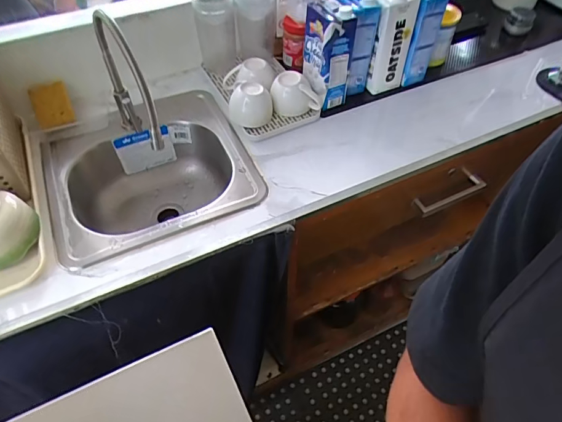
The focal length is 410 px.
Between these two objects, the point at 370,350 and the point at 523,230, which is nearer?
the point at 523,230

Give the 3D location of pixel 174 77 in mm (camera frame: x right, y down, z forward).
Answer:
(-249, -312, 959)

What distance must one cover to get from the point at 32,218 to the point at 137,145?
258 mm

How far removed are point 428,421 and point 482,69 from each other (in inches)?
36.85

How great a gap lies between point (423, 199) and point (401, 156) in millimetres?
207

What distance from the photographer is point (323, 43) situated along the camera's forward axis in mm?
723

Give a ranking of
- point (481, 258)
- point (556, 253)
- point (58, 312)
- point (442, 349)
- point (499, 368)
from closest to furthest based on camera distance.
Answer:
point (556, 253) < point (499, 368) < point (481, 258) < point (442, 349) < point (58, 312)

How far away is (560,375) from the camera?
0.19m

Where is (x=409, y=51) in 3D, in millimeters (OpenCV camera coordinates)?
(288, -356, 918)

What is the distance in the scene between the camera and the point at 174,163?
2.982ft

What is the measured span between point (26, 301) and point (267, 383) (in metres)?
0.82

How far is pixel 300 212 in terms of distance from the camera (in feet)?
2.37

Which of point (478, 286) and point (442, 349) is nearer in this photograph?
point (478, 286)

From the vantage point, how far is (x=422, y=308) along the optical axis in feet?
1.14

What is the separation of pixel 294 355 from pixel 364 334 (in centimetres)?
25.8

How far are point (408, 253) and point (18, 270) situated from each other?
0.93 metres

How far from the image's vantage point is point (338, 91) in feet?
2.77

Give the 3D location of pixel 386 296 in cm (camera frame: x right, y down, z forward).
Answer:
(31.9, 25.7, 124.2)

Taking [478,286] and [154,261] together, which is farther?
[154,261]

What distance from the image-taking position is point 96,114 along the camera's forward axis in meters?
0.86

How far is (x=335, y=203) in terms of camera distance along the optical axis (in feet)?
2.43

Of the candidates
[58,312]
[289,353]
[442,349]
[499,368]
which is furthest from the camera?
[289,353]

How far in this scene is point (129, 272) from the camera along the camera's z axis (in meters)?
0.65
